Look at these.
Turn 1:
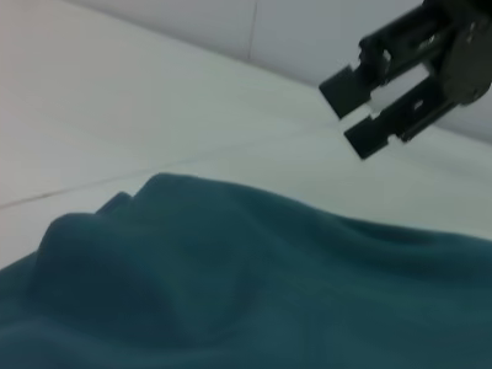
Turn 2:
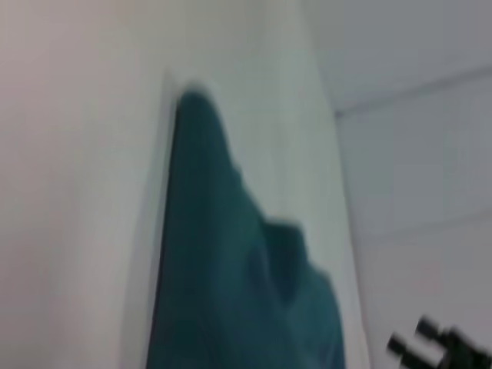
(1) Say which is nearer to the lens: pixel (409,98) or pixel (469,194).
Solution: The closer one is pixel (469,194).
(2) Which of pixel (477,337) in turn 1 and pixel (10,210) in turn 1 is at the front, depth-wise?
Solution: The closer one is pixel (477,337) in turn 1.
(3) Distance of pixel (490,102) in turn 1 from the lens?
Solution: Maybe 77.8 cm.
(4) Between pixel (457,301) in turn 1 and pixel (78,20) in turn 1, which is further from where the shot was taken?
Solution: That would be pixel (78,20) in turn 1.
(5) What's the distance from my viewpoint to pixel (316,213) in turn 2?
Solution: Looks like 70.7 cm.
